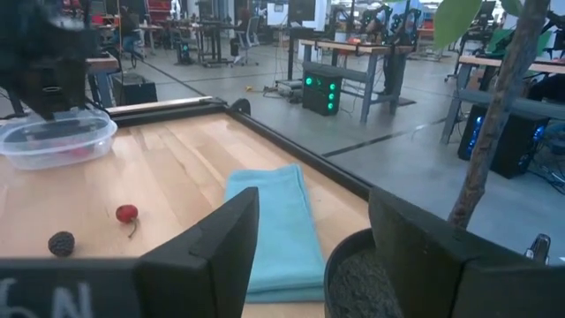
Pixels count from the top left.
Question: Robot: what's my move to the dark berry at (62,241) in my own frame, on all axes? Answer in inches. Roughly is fine.
Answer: left by 10 inches, down by 5 inches, forward by 6 inches

Question: Which is closer to the gripper's fingertips, the half-hidden plant pot at (357,290) or the teal cloth at (287,272)?
Answer: the half-hidden plant pot

